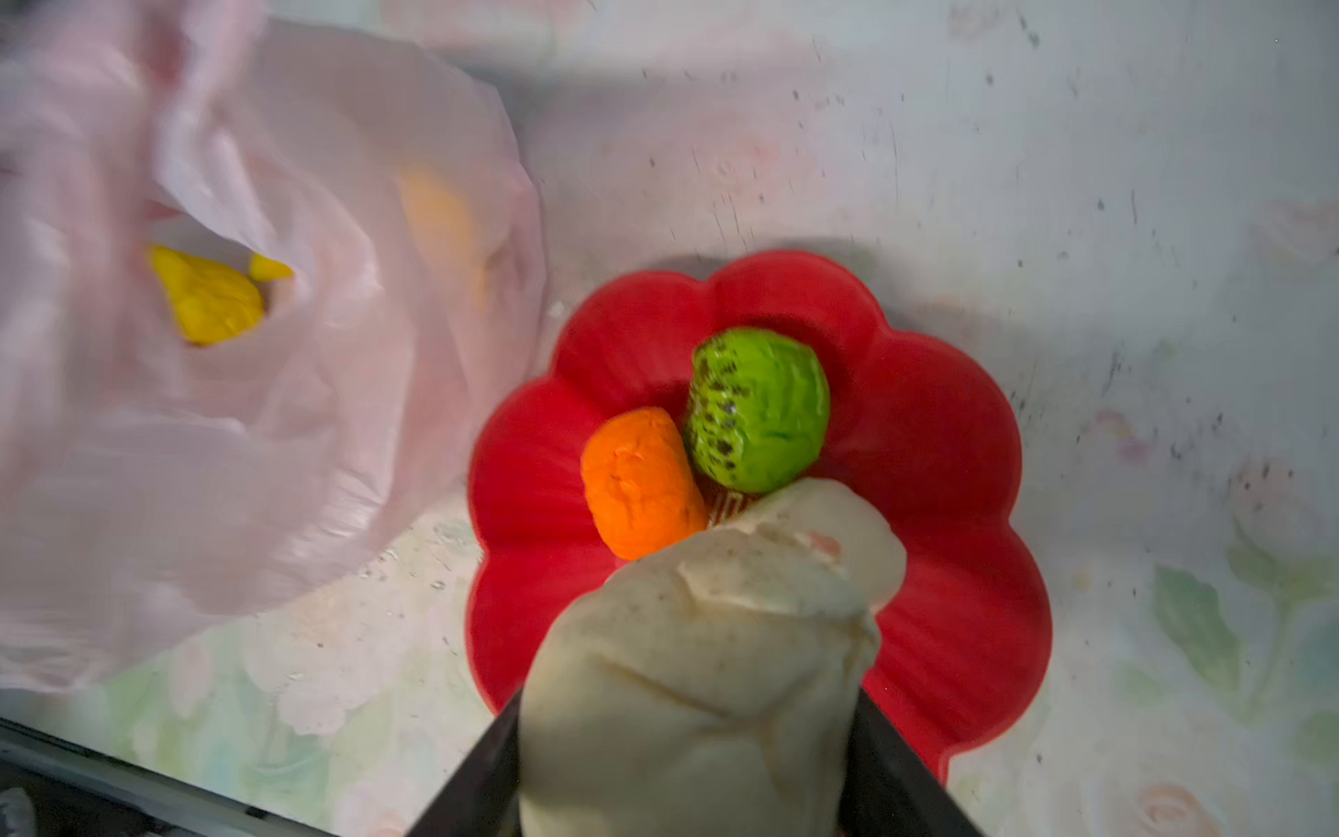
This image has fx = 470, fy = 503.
If each half of the frame held a separate inventory, which half's inventory, right or left, would contain the red dish located at <923, 446>? Return JSON.

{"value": "right"}

Which way should the gripper drift, right or left, to steer clear of the red dish located at <923, 446>? Return JSON.

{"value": "left"}

